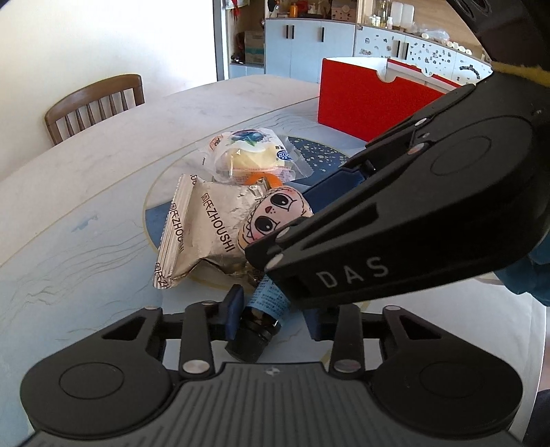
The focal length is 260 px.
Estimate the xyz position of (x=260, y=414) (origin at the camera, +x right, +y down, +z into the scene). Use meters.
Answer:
(-0.003, 0.039, 0.044)

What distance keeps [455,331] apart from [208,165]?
0.851ft

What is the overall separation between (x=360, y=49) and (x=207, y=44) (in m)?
1.297

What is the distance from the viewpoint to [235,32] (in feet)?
7.820

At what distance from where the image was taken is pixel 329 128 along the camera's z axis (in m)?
0.380

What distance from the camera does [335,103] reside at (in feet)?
1.139

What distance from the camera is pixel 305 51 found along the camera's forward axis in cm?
197.9

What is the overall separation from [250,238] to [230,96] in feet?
1.495

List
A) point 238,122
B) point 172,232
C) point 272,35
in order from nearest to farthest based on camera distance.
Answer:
point 172,232
point 238,122
point 272,35

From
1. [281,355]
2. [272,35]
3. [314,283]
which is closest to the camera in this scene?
[314,283]

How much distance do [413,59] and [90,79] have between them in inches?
80.78

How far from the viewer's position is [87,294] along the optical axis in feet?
0.545

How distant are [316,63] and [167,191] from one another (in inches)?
91.87

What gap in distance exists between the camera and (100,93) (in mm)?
781

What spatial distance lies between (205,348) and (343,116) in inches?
14.69

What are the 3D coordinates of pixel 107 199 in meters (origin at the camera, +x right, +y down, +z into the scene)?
(-0.188, -0.033, 0.250)

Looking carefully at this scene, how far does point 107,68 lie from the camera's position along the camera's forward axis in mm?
789

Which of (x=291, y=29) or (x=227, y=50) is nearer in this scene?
(x=291, y=29)

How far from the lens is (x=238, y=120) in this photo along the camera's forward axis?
1.296 ft

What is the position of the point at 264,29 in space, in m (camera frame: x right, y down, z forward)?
(-0.076, -2.063, 2.074)

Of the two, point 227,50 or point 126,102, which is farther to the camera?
point 227,50

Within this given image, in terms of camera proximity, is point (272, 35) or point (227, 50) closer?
point (272, 35)

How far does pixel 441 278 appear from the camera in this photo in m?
0.048
